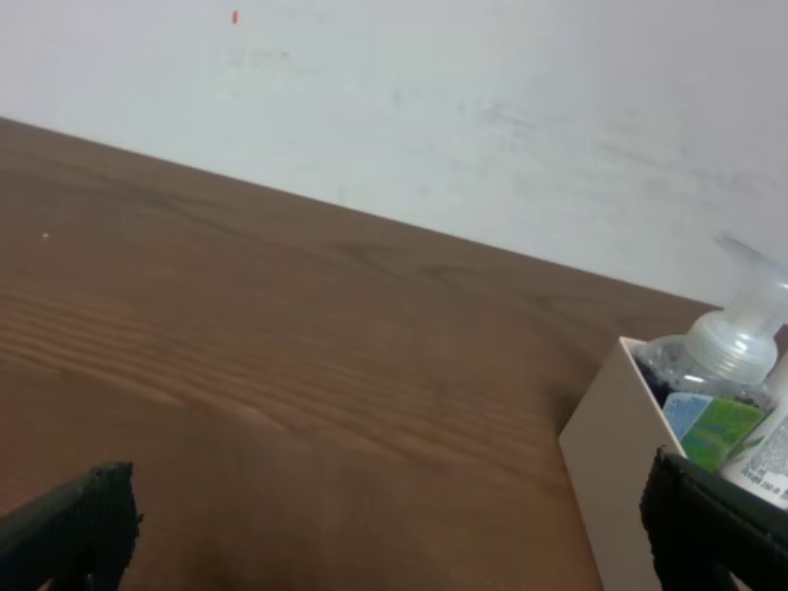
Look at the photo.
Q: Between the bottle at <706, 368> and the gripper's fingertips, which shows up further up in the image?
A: the bottle at <706, 368>
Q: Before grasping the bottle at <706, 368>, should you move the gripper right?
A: yes
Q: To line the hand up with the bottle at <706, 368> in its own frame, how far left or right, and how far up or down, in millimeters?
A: 175 millimeters right, then 87 millimeters down
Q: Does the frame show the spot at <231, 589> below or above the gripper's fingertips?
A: below
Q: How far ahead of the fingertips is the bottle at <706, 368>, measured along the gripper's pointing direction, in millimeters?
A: 167 millimeters
